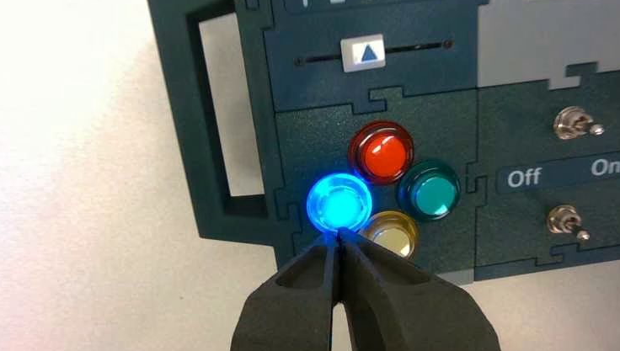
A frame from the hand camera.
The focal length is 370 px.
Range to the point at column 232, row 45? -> Maybe 0.245 metres.
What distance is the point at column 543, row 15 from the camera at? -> Its depth is about 0.169 metres.
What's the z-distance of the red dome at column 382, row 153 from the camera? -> About 0.171 metres from the camera.
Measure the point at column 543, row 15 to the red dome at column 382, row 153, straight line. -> They're about 0.100 metres apart.
